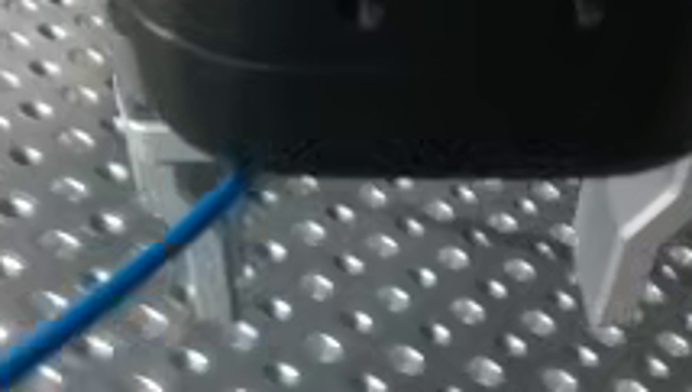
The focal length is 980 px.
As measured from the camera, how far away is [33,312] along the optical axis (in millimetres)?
202

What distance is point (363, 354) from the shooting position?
0.222 m

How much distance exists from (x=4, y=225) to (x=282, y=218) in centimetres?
6.8

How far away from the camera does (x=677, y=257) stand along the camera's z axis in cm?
29.7

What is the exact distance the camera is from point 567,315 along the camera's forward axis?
0.257 meters

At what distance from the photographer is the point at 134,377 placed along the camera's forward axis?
0.197m

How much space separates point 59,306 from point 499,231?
0.127 meters

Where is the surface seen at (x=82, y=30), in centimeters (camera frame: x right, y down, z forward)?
(-7.8, -4.8, 29.3)

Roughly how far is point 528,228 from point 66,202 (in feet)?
0.425

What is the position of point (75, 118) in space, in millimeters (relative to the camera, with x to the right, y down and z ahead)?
(-71, -20, 259)

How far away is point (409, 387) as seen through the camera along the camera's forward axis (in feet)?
0.716

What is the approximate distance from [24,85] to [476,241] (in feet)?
0.423

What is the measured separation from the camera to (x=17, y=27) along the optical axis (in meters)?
0.284

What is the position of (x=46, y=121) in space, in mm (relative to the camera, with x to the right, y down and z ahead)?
(-77, -19, 253)

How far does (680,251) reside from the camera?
0.299m

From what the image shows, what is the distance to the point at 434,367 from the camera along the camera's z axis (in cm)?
22.6
